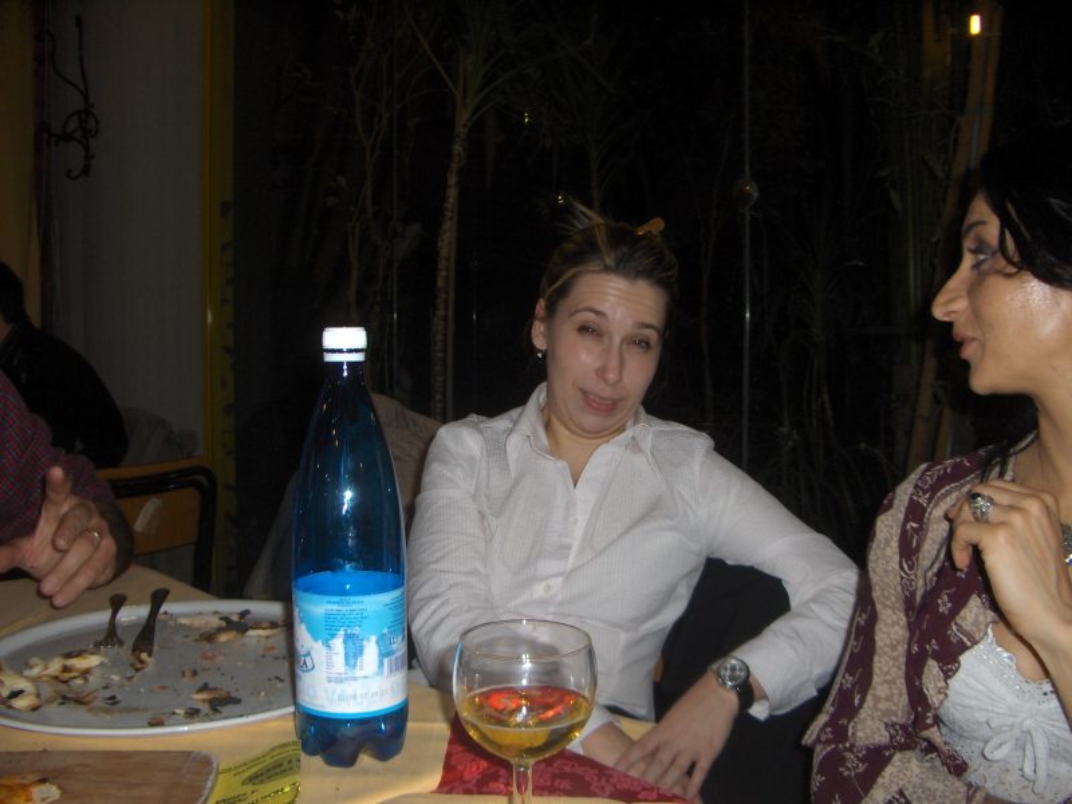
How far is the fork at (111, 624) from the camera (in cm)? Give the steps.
Edge pixels: (122, 593), (108, 647)
Real span ≈ 5.4 cm
Span in pixels = √((122 - 108)² + (647 - 593)²) = 56 px
Focal length ≈ 1080 px
Distance = focal length · real span / span in pixels = 1080 · 5.4 / 56 = 104.1 cm
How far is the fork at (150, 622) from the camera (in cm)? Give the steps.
Edge pixels: (159, 588), (139, 659)
Real span ≈ 7.0 cm
Span in pixels = √((159 - 139)² + (659 - 588)²) = 74 px
Distance = focal length · real span / span in pixels = 1080 · 7.0 / 74 = 102.2 cm
